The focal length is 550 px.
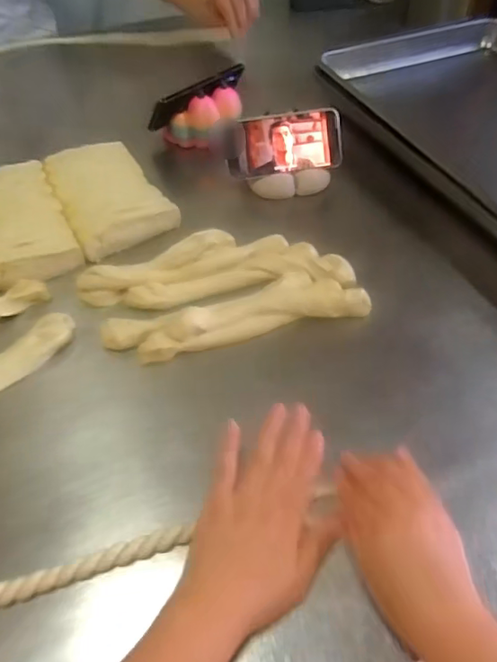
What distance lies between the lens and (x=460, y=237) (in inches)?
27.03

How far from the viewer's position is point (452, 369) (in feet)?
1.740

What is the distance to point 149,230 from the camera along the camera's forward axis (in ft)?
2.196

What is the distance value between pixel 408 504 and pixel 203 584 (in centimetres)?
15.6

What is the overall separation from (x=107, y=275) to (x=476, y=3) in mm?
1618

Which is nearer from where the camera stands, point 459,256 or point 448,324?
point 448,324

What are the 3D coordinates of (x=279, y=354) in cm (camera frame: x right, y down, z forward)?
(3.2, 2.4, 55.7)

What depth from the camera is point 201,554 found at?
395 mm

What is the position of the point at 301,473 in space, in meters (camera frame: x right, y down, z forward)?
(0.043, 0.114, 0.443)

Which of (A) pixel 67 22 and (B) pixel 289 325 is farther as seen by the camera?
(A) pixel 67 22

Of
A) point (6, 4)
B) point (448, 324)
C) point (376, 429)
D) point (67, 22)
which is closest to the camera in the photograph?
point (376, 429)

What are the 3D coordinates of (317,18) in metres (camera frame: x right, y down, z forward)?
(0.160, -0.722, 1.254)

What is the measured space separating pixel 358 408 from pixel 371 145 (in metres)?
0.475

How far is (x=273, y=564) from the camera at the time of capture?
39.2cm

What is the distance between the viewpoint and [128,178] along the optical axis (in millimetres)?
698

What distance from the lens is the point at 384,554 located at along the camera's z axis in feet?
1.279

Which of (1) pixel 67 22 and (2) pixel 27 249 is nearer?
(2) pixel 27 249

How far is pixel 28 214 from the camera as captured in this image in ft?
2.160

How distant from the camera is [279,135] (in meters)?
0.711

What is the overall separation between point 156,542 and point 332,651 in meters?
0.148

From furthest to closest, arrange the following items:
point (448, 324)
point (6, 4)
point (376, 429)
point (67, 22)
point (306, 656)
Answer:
point (67, 22)
point (6, 4)
point (448, 324)
point (376, 429)
point (306, 656)

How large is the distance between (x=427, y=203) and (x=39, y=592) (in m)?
0.629

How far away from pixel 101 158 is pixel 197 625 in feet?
1.867
